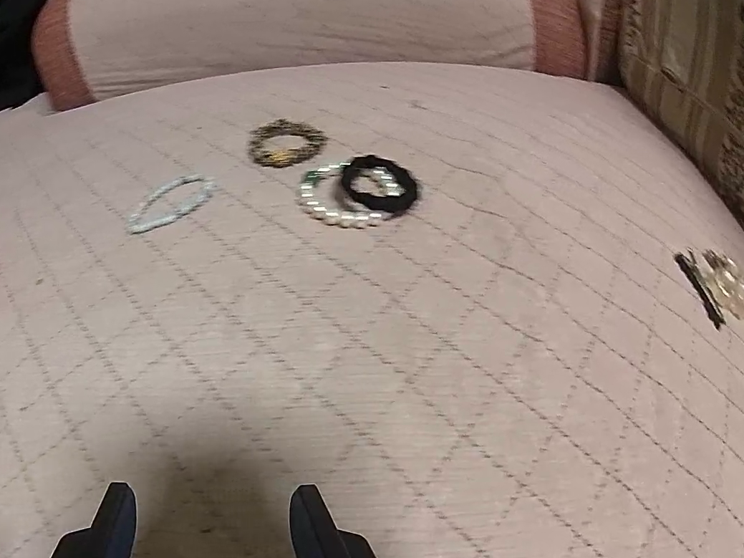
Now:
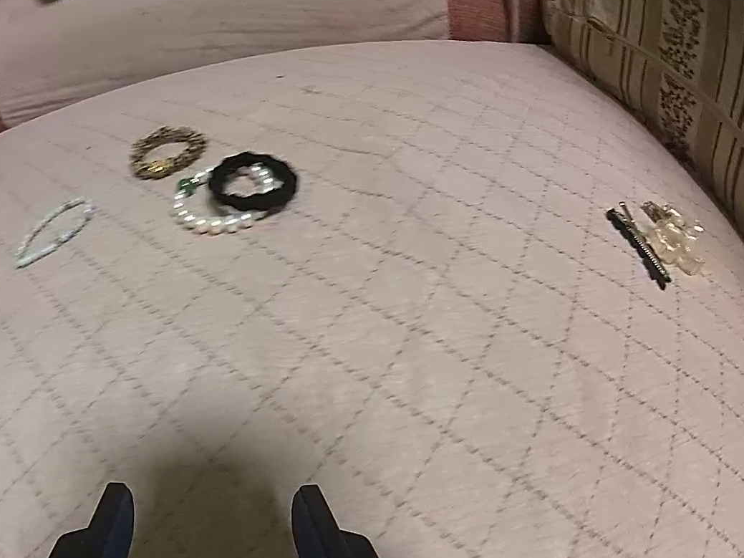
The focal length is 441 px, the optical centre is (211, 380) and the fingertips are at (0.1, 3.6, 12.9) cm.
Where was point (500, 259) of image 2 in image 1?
[593, 286]
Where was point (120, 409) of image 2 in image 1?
[259, 381]
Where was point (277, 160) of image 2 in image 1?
[399, 167]
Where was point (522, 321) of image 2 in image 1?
[611, 341]
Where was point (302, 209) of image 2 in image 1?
[423, 216]
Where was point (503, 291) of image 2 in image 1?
[596, 313]
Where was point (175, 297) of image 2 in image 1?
[312, 281]
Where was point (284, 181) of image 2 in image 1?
[405, 188]
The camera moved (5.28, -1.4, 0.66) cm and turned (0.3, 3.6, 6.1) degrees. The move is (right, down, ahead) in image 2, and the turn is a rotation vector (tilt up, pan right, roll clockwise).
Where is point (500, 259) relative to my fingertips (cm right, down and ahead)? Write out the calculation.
In image 1: (593, 286)
Lens distortion: too large to triangulate
Estimated depth ≈ 18.4 cm
Right of the camera ≈ 14.8 cm
Down from the camera ≈ -6.2 cm
From the fingertips = (right, down, depth) − fingertips = (14.8, -6.2, 18.4) − (0.1, 3.6, 12.9) = (14.7, -9.8, 5.5) cm
Between the fingers? no
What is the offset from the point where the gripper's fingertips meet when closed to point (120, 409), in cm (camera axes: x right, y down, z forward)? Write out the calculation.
In image 1: (259, 381)
Lens distortion: small
Corrected for the turn = (259, 381) rotated by (-0.3, -3.6, -6.1) degrees = (231, 380)
Shift in x = 231 − 120 = 111 px
Pixels from centre = 231 − 211 = 20 px
Depth = (focal length × move right − pixels from centre × move ahead) ÷ shift = (441 × 5.28 − 20 × 0.66) ÷ 111 = (2328.48 − 13.2) ÷ 111 = 2315.28 ÷ 111 = 20.9 cm
Right of the camera = (x − centre x) × depth ÷ focal length = (120 − 211) × 20.9 ÷ 441 = -4.3 cm
Down from the camera = (y − centre y) × depth ÷ focal length = (409 − 380) × 20.9 ÷ 441 = 1.4 cm
From the fingertips = (right, down, depth) − fingertips = (-4.3, 1.4, 20.9) − (0.1, 3.6, 12.9) = (-4.4, -2.2, 8.0) cm
Between the fingers? no
